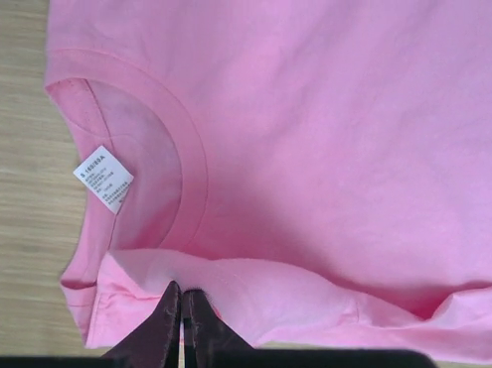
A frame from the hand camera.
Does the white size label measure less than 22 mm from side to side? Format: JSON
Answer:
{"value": false}
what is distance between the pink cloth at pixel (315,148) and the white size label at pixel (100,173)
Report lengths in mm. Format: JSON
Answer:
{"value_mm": 147}
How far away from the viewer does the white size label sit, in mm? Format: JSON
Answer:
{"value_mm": 270}
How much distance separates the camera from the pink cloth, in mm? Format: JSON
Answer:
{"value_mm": 262}
